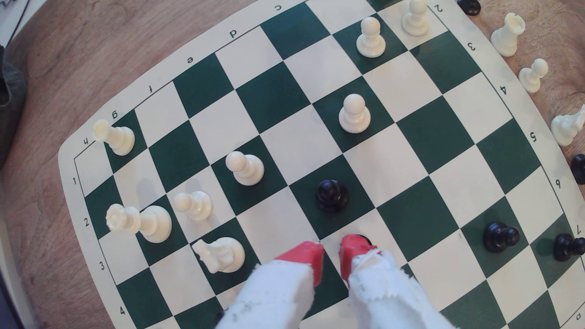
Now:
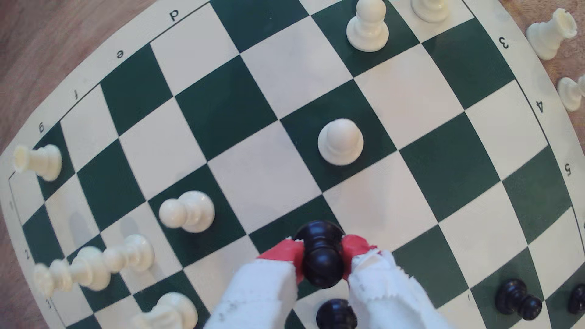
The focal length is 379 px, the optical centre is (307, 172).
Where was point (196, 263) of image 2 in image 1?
[247, 211]
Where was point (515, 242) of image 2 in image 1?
[494, 192]
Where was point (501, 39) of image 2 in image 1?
[469, 44]
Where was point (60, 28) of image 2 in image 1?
[129, 40]
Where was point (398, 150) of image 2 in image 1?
[395, 122]
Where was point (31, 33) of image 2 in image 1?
[98, 42]
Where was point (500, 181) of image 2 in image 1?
[474, 144]
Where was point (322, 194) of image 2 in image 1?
[342, 154]
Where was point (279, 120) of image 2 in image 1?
[311, 104]
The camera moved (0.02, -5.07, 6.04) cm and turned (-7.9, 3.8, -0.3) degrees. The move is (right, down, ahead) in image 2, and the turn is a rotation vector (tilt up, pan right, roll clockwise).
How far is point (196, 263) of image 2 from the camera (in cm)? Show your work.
Match in image 1: (247, 211)
Lens distortion: too large to triangulate
Estimated depth ~ 16.3 cm
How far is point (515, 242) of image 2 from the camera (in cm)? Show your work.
Match in image 1: (494, 192)
Lens distortion: too large to triangulate
Estimated depth ~ 15.3 cm
